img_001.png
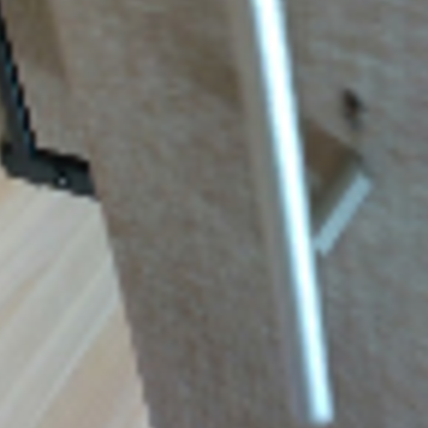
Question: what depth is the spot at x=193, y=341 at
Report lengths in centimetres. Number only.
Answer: 25.3

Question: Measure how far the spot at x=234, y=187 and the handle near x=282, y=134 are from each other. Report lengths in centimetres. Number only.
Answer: 5.2

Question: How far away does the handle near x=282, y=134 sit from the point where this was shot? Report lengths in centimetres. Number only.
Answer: 16.0

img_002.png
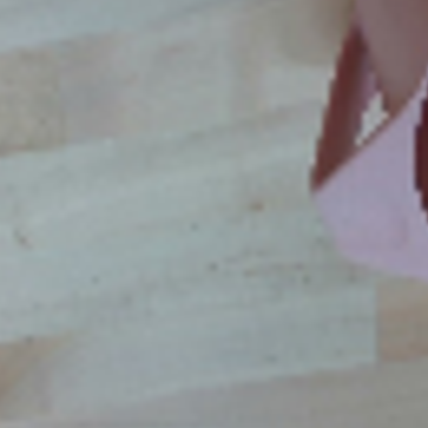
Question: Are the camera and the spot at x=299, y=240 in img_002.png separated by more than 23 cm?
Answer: yes

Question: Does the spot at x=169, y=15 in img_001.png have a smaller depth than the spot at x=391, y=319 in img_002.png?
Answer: yes

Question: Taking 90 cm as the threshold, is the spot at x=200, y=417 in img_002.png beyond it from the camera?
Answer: no

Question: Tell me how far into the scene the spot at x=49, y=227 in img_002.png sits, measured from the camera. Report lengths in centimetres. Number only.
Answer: 35.1

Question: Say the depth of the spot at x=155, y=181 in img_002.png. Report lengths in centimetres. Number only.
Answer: 34.7

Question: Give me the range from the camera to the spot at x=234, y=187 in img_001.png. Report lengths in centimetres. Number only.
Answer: 21.1

